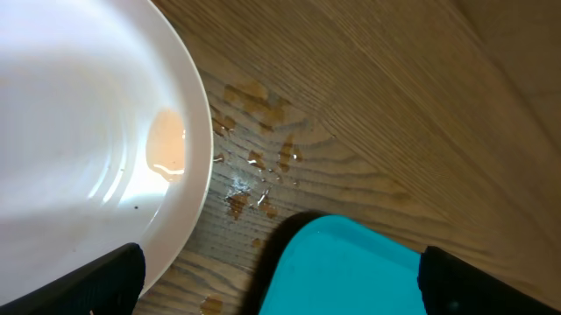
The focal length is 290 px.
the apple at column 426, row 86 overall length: apple not found
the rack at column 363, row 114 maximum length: not found
